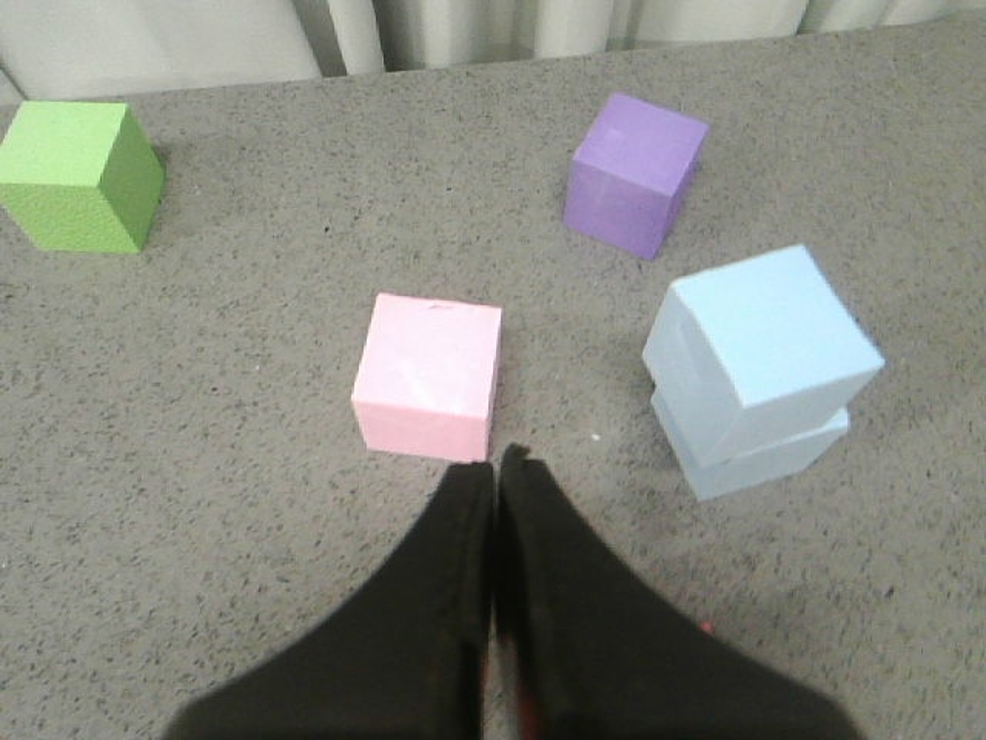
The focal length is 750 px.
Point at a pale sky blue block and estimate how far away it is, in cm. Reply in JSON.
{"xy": [763, 343], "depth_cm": 28.2}
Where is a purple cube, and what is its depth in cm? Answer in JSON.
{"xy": [632, 173], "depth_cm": 40.9}
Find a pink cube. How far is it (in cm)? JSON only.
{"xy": [429, 376], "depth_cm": 34.3}
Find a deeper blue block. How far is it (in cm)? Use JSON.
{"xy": [771, 455], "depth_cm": 34.3}
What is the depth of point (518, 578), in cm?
9.1
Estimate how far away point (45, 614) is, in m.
0.346
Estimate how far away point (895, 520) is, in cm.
37.5
